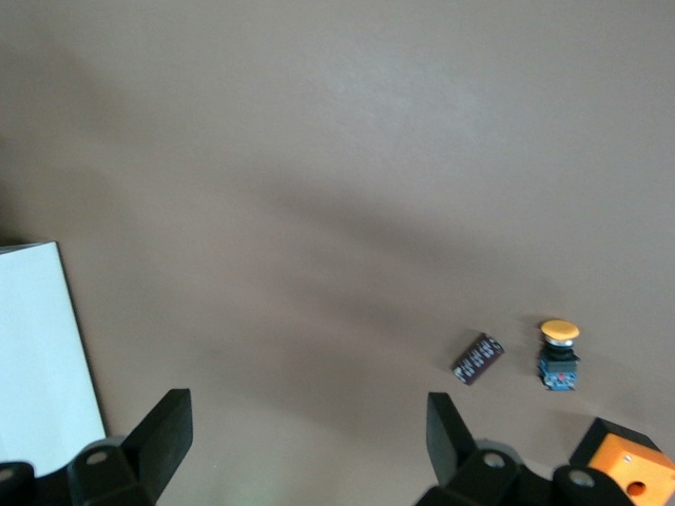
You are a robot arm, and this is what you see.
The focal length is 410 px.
The distance of the spot at (323, 53) from the yellow-capped button at pixel (558, 353) is about 43.6cm.
The photo places the spot at (323, 53) at a depth of 44.7cm.
The small dark chip at pixel (478, 357) has a depth from the camera of 48.8cm.
Looking through the camera, the yellow-capped button at pixel (558, 353) is about 47.4cm away.
Relative to the camera, the spot at (129, 205) sits at a depth of 51.8cm.
The depth at the spot at (537, 385) is 51.4cm.
